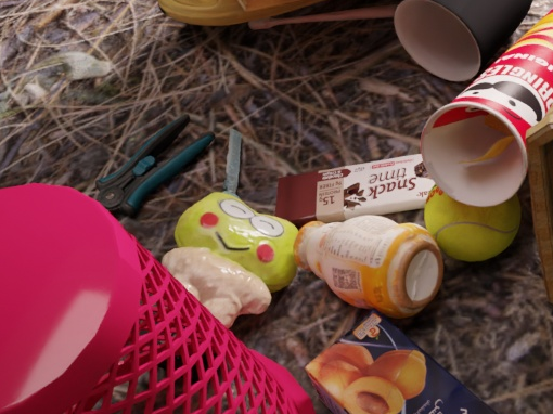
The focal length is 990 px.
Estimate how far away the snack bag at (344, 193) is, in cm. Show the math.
Opposite edges: (275, 210), (434, 183)
Physical span across the line of sight ≈ 12.2 cm
Apparent span = √((434 − 275)² + (210 − 183)²) = 161 px
Depth = focal length × physical span ÷ apparent span = 990 × 12.2 ÷ 161 = 75.0 cm
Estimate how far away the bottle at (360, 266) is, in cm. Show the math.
Opposite edges: (297, 236), (442, 281)
Physical span across the line of sight ≈ 10.3 cm
Apparent span = √((442 − 297)² + (281 − 236)²) = 152 px
Depth = focal length × physical span ÷ apparent span = 990 × 10.3 ÷ 152 = 67.1 cm
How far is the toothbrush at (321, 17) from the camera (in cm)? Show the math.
Opposite edges: (248, 23), (394, 10)
Physical span across the line of sight ≈ 13.5 cm
Apparent span = √((394 − 248)² + (23 − 10)²) = 147 px
Depth = focal length × physical span ÷ apparent span = 990 × 13.5 ÷ 147 = 90.9 cm
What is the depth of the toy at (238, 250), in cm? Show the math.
Opposite edges: (192, 205), (283, 288)
Physical span across the line of sight ≈ 8.6 cm
Apparent span = √((283 − 192)² + (288 − 205)²) = 123 px
Depth = focal length × physical span ÷ apparent span = 990 × 8.6 ÷ 123 = 69.2 cm
